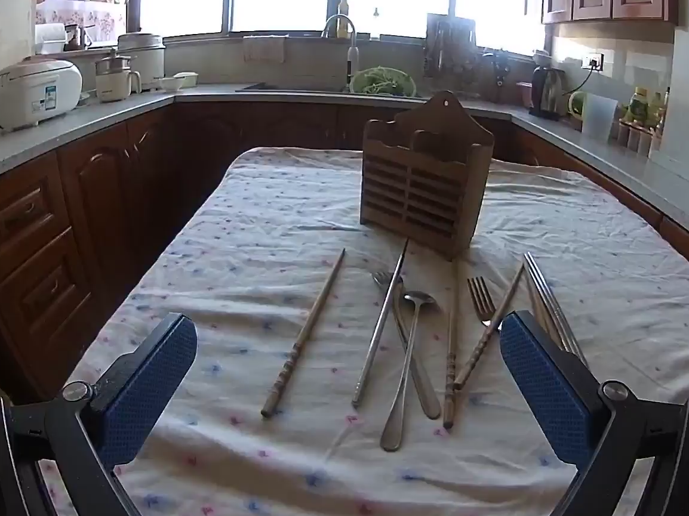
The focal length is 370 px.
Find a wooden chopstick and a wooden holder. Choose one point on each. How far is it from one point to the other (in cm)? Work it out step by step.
Wooden chopstick: pixel (282, 380), depth ≈ 24.0 cm
Wooden holder: pixel (428, 159), depth ≈ 40.1 cm
Gap across the image ≈ 22.4 cm
Depth gap = 40.1 − 24.0 = 16.1 cm
Distance = √(gap across the image² + depth gap²) = √(22.4² + 16.1²) = 27.6 cm
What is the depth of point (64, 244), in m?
0.812
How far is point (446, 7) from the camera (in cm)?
186.2
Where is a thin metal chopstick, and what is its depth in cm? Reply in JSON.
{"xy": [567, 337], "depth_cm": 28.5}
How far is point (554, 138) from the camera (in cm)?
102.0
